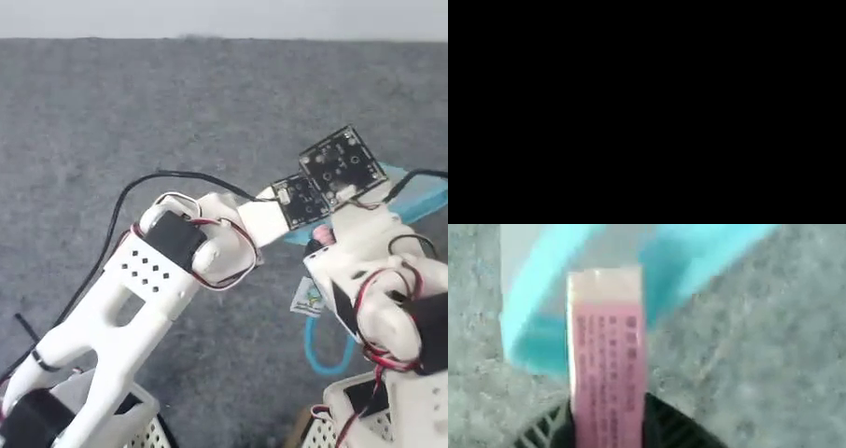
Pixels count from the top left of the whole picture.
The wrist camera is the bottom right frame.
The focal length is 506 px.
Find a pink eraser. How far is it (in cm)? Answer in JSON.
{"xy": [606, 342], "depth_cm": 11.6}
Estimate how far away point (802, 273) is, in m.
0.199
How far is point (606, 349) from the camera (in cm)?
11.7
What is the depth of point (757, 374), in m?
0.207
